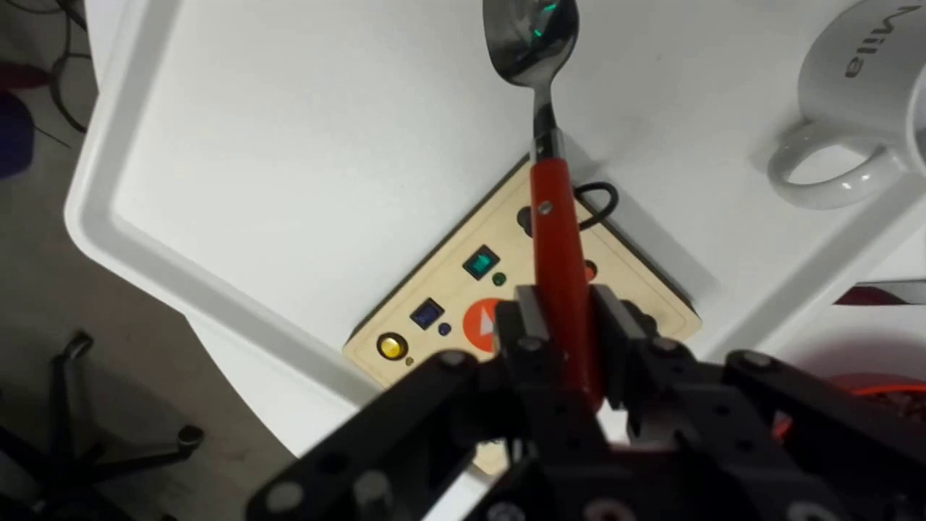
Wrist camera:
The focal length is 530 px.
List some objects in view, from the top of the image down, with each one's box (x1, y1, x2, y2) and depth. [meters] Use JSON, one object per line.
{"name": "white mug", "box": [768, 0, 926, 209], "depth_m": 0.234}
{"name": "white plastic tray", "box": [66, 0, 926, 409], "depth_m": 0.371}
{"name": "beige electronic task board", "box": [344, 161, 701, 475], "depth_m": 0.356}
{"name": "black office chair base", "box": [0, 331, 205, 521], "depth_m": 1.562}

